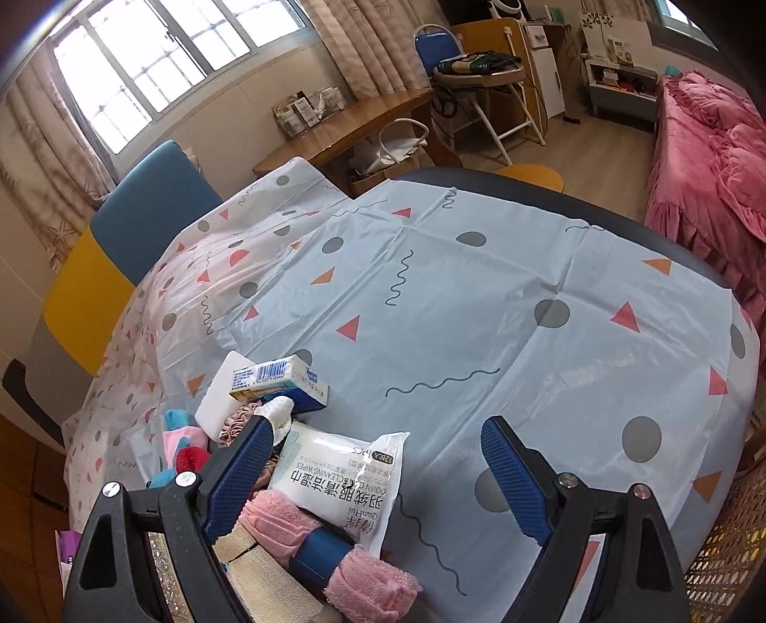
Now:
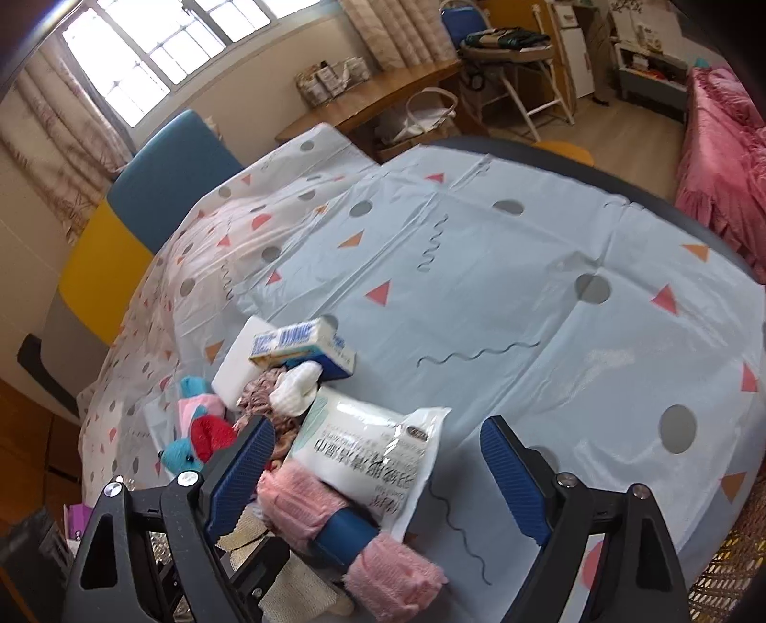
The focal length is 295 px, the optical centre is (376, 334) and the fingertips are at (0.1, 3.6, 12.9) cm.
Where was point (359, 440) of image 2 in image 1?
[330, 468]
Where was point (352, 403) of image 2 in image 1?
[322, 435]
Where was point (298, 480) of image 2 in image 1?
[275, 504]
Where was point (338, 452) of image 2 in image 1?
[312, 480]
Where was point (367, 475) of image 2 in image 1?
[340, 499]
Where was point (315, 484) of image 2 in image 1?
[291, 507]
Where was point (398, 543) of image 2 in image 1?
[374, 558]
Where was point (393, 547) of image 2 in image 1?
[367, 559]
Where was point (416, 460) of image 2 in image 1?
[384, 482]
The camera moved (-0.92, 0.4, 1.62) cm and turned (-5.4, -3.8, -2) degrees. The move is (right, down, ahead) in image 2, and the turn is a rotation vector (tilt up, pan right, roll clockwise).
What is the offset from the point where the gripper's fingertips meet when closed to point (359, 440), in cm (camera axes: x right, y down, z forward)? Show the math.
Match in image 1: (330, 468)
Lens distortion: too large to triangulate
Depth ≈ 17.2 cm
Right of the camera ≈ -1.1 cm
Down from the camera ≈ 6.4 cm
From the fingertips = (right, down, depth) - fingertips = (-1.1, 6.4, 17.2) - (0.1, 3.6, 12.9) = (-1.2, 2.8, 4.3) cm
Is that point where the fingertips would close? no
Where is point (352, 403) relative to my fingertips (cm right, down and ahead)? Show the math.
Match in image 1: (322, 435)
Lens distortion: too large to triangulate
Depth ≈ 19.3 cm
Right of the camera = (x - centre x) · depth / focal length = (352 - 376) · 19.3 / 295 = -1.6 cm
Down from the camera = (y - centre y) · depth / focal length = (403 - 334) · 19.3 / 295 = 4.5 cm
From the fingertips = (right, down, depth) - fingertips = (-1.6, 4.5, 19.3) - (0.1, 3.6, 12.9) = (-1.7, 0.9, 6.4) cm
Is that point where the fingertips would close? no
